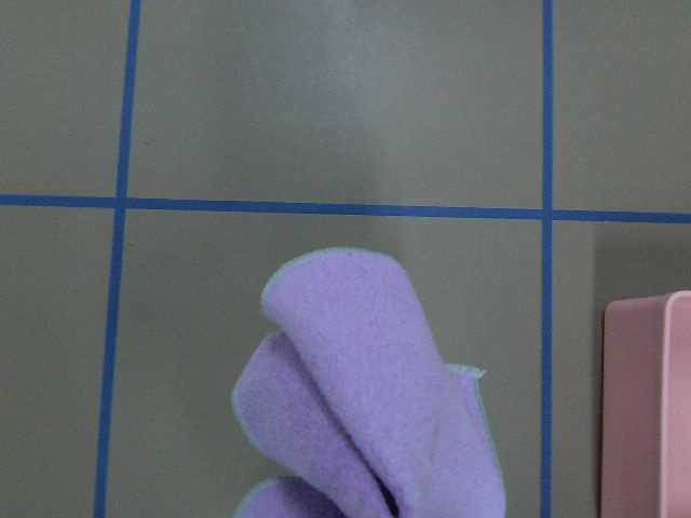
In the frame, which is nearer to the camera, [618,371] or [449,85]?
[618,371]

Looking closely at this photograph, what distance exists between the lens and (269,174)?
46.5cm

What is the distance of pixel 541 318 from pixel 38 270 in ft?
1.519

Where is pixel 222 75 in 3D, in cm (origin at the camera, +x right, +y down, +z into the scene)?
(-11.6, -17.1, 46.8)

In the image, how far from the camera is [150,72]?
466mm

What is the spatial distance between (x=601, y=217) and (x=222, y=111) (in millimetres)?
371

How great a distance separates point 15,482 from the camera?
439 mm

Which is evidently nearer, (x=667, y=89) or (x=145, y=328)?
(x=145, y=328)

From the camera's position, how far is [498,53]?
1.572ft

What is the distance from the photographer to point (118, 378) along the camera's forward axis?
17.68 inches

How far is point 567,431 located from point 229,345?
0.320 metres

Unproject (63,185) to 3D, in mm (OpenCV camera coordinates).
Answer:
(-260, -66, 457)

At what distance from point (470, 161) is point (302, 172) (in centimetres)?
15.8

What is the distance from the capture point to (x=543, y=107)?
0.478 metres

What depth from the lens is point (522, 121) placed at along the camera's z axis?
1.563 feet

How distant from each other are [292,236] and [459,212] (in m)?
0.158

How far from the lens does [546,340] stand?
463mm

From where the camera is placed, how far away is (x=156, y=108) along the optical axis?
464 mm

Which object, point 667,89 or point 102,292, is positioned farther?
point 667,89

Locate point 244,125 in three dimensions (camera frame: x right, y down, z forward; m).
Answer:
(-0.096, -0.123, 0.466)

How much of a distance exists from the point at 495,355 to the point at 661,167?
0.243m
